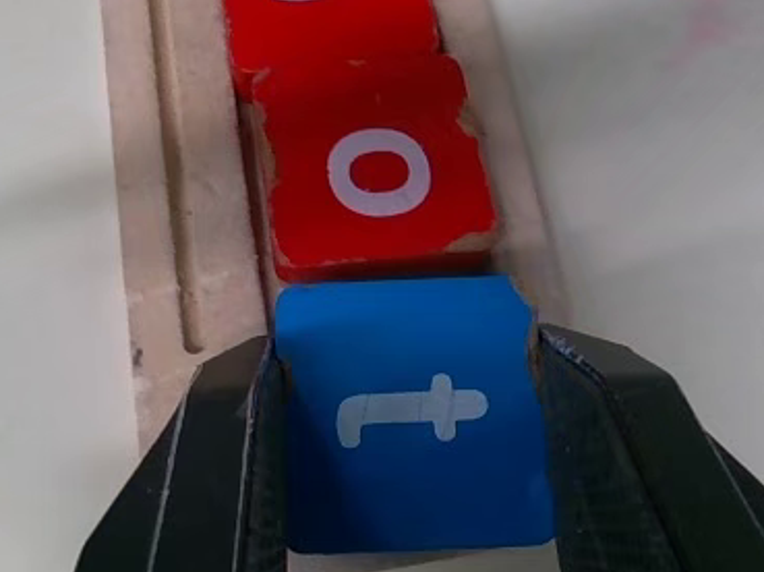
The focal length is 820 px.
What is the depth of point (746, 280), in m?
0.13
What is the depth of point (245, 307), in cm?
11.5
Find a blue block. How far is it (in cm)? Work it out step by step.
Location: (413, 409)
Edge pixels: (405, 279), (421, 548)
Apparent size = sqrt((421 - 405)**2 + (548 - 279)**2) = 269 px
Real size ~ 3.2 cm
Distance = focal length * real size / apparent size = 820 * 3.2 / 269 = 9.8 cm
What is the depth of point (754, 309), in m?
0.12
